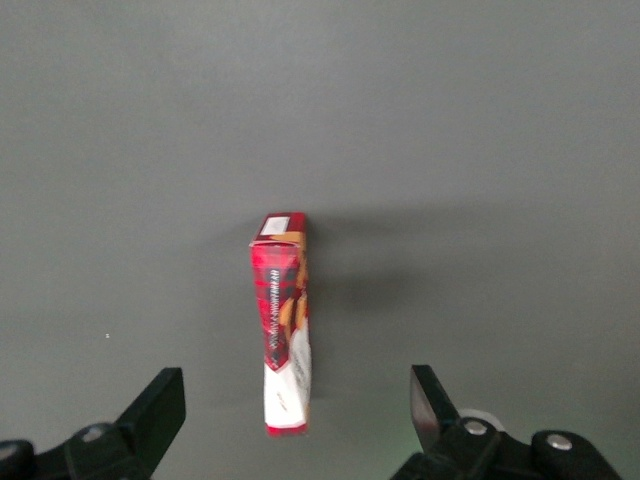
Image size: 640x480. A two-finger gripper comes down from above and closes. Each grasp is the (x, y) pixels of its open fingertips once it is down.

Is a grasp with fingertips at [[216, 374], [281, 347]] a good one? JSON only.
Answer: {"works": false, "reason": "finger_hits_object"}

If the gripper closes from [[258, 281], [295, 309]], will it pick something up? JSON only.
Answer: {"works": false, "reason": "too_narrow"}

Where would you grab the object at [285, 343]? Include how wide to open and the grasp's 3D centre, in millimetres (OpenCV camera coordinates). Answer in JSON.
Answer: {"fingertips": [[255, 333], [308, 331]], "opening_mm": 52, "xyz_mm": [-40, 87, 385]}

